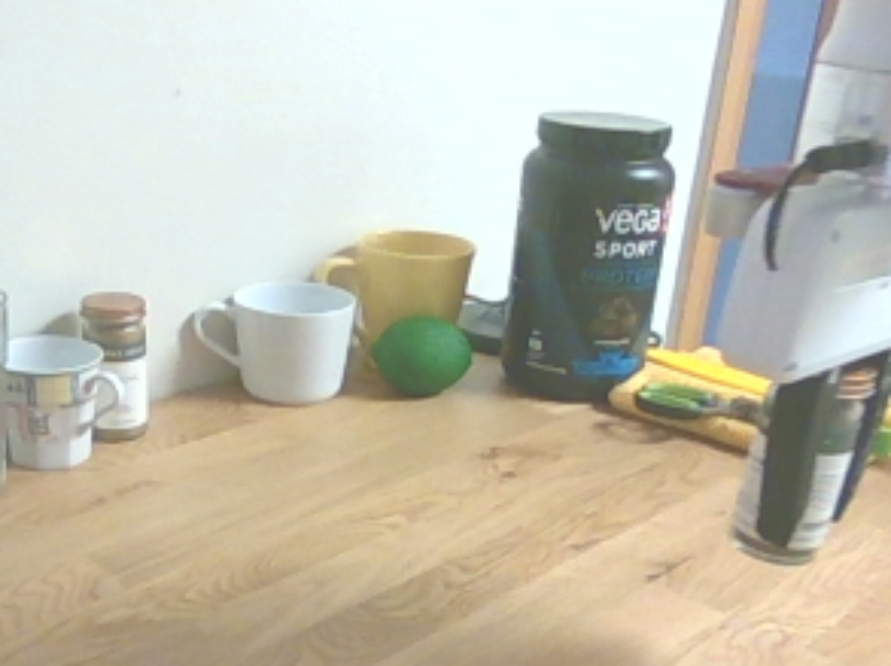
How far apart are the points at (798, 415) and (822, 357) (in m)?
0.033
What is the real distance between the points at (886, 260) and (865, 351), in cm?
6.5
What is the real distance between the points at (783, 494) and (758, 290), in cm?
13.3
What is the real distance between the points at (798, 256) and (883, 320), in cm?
9.6
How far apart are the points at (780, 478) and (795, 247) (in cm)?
14.2
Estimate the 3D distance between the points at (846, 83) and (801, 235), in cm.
7.8
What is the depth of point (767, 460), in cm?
59.3
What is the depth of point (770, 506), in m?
0.602
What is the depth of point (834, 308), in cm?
52.2
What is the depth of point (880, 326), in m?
0.557
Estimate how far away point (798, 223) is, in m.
0.490
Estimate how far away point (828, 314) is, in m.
0.521
